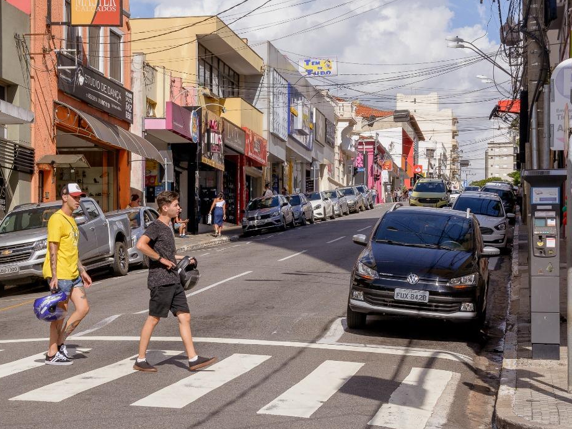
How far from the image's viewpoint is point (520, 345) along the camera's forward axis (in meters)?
11.2

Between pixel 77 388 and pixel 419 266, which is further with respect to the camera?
pixel 419 266

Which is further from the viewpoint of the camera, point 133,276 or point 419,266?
point 133,276

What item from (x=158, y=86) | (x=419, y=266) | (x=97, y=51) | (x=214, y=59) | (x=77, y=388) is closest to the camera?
(x=77, y=388)

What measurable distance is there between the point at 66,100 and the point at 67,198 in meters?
17.7

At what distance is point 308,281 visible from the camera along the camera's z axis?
17.6 meters

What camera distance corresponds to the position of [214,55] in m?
42.3

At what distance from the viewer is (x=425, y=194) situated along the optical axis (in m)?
44.2

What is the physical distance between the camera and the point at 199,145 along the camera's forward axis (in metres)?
36.4

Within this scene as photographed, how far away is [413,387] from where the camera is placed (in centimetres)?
878

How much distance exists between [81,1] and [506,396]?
18917 millimetres

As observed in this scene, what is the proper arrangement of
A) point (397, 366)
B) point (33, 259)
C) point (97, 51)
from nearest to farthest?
1. point (397, 366)
2. point (33, 259)
3. point (97, 51)

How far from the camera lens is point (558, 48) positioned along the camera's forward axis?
35.2 metres

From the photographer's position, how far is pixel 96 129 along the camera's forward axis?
26.8m

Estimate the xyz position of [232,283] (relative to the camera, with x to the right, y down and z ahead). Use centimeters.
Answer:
(-106, 135, 1721)

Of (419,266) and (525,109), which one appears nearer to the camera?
(419,266)

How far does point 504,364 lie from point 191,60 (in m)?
30.4

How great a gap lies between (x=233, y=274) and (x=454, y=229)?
266 inches

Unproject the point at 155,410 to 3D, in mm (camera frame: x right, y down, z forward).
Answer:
(-1081, 1630, 7255)

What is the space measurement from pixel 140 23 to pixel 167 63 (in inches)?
86.6

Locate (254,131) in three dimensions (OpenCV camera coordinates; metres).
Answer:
(-1.74, -4.59, 48.33)

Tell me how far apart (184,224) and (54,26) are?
33.2 feet

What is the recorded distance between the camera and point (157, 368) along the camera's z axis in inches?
363
